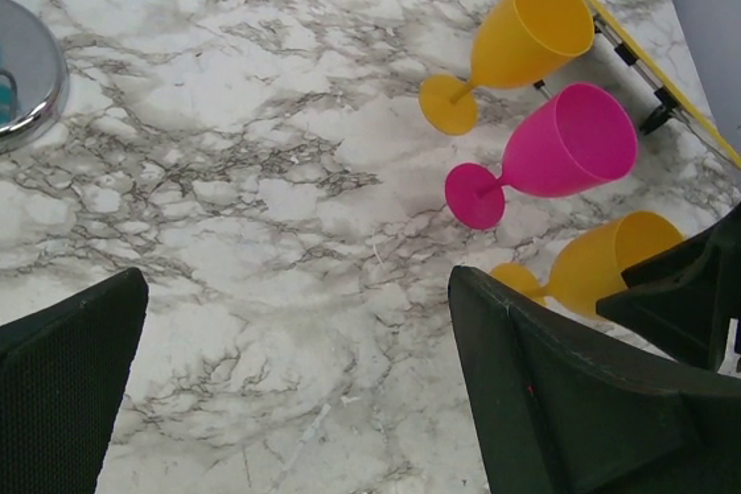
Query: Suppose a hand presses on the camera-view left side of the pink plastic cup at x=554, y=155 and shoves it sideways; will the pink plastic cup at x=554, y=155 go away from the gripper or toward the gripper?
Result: away from the gripper
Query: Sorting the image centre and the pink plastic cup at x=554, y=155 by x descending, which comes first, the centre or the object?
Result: the object
